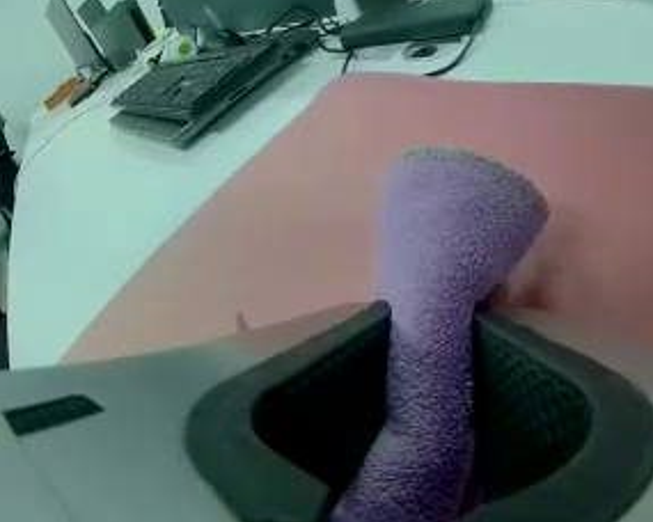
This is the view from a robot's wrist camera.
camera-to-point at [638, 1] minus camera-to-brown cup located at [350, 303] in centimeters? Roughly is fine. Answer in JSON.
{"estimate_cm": null}

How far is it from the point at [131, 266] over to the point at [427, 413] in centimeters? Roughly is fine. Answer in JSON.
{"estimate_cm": 26}

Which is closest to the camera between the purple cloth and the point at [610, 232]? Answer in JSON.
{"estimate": "purple cloth"}

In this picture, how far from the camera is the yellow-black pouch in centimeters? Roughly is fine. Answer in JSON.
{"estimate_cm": null}

